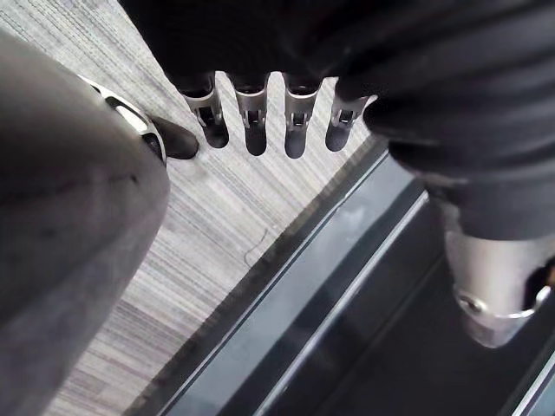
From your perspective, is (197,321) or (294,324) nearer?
(294,324)

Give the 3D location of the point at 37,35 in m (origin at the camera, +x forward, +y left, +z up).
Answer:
(0.428, 0.408, 0.297)

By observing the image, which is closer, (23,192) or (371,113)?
(371,113)

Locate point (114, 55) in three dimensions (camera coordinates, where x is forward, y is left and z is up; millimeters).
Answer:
(472, 305, 287)

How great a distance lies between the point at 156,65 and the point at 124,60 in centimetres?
5.3

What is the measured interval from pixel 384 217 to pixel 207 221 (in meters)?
0.399

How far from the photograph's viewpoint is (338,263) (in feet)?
1.892

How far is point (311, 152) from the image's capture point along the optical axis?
65.0 cm

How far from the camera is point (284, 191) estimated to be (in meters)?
0.641

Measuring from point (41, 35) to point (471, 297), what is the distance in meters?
0.664

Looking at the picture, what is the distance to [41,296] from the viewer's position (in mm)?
117

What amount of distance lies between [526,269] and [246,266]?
1.940 feet

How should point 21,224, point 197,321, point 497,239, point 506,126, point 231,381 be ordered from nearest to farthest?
point 506,126, point 497,239, point 21,224, point 231,381, point 197,321

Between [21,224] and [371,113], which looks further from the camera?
[21,224]

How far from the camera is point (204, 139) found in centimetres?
55.6

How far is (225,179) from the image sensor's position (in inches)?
23.08

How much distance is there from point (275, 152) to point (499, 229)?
1.875 feet

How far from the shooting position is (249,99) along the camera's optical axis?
0.425 ft

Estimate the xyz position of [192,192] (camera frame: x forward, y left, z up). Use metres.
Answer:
(0.567, 0.197, 0.049)

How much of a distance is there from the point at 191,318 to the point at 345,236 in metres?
0.398

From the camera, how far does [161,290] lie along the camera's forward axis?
1.892 feet

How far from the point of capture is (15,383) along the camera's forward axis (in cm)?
11.0

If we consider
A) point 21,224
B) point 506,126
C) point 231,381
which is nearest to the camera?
point 506,126
